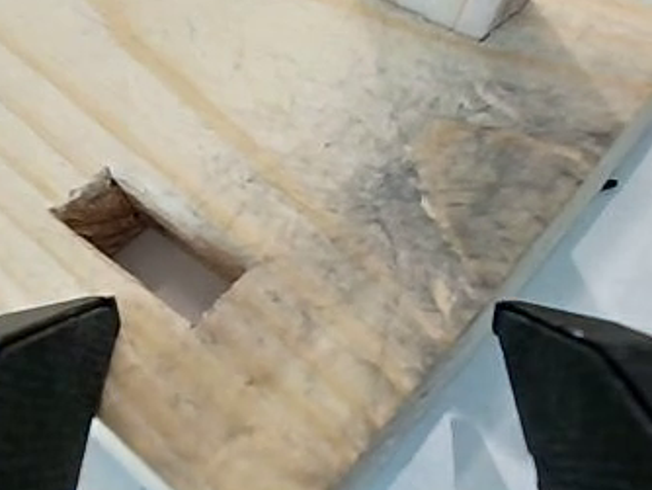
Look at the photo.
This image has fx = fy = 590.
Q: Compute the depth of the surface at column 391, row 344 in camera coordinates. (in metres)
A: 0.095 metres
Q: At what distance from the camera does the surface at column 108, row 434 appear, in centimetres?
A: 8.8 centimetres
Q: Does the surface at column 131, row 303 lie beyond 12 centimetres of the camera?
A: no
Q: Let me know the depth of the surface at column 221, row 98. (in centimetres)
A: 12.2 centimetres
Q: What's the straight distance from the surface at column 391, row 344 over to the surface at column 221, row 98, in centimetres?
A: 6.2 centimetres
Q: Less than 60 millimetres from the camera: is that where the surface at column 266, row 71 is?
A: no
